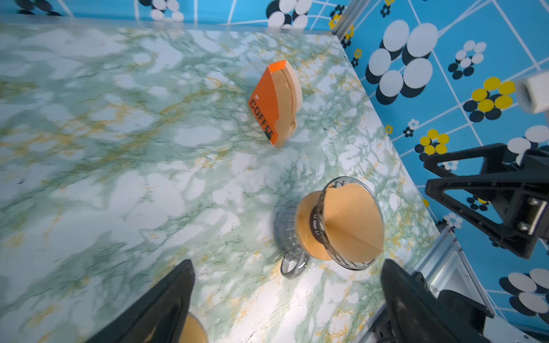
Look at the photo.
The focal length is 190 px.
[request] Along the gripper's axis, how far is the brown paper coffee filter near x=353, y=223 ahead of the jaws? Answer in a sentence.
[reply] Looking down the gripper's axis, the fingertips are behind the brown paper coffee filter near x=353, y=223 by 15.1 centimetres.
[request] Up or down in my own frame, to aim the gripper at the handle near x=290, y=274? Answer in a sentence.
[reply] To aim directly at the handle near x=290, y=274, the end effector must shift, in its own frame, down.
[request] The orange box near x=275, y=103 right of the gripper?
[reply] No.
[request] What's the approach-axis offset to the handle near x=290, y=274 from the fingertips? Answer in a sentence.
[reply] For the fingertips to be even with the handle near x=290, y=274, the arm must advance 15.6 centimetres.
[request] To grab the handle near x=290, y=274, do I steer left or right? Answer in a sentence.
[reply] The handle near x=290, y=274 is positioned to the gripper's right.
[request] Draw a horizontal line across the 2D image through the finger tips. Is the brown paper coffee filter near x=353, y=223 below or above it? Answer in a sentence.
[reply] The brown paper coffee filter near x=353, y=223 appears above the finger tips in the 2D image.
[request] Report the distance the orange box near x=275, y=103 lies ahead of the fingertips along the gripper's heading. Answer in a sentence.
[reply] Along where the gripper points, the separation between its tips and the orange box near x=275, y=103 is 30.9 centimetres.
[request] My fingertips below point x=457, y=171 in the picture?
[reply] Yes.
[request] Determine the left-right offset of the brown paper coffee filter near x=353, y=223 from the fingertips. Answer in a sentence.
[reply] The lateral move that lines the hand up with the brown paper coffee filter near x=353, y=223 is 10.1 centimetres to the right.
